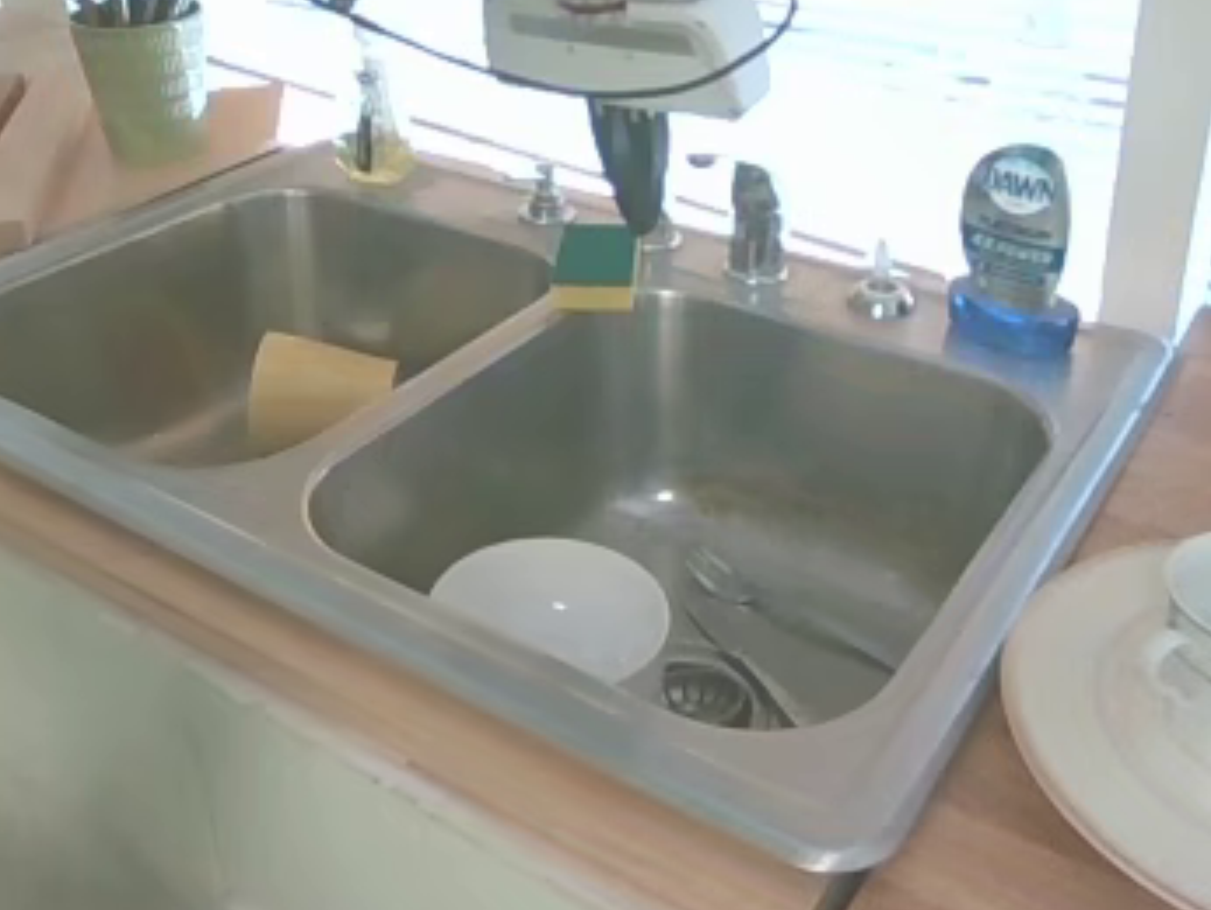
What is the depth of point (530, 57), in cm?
87.1
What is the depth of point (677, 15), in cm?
76.6
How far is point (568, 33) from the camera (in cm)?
84.3
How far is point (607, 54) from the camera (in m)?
0.83
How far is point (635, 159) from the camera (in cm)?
86.4
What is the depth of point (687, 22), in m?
0.76
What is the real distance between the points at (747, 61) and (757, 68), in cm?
1.2
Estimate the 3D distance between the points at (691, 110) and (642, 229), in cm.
11.3
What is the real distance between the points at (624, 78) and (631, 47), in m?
0.02
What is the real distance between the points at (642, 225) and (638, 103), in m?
0.09
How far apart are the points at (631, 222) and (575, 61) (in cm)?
11.4
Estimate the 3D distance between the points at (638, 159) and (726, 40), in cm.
12.2
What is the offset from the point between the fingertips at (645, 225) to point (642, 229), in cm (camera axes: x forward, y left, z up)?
-1.3, 0.3, -0.3
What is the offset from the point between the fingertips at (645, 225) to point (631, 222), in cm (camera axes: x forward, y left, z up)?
-1.0, 0.9, 0.2
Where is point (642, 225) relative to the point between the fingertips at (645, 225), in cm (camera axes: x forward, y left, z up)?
-1.5, 0.3, 0.0
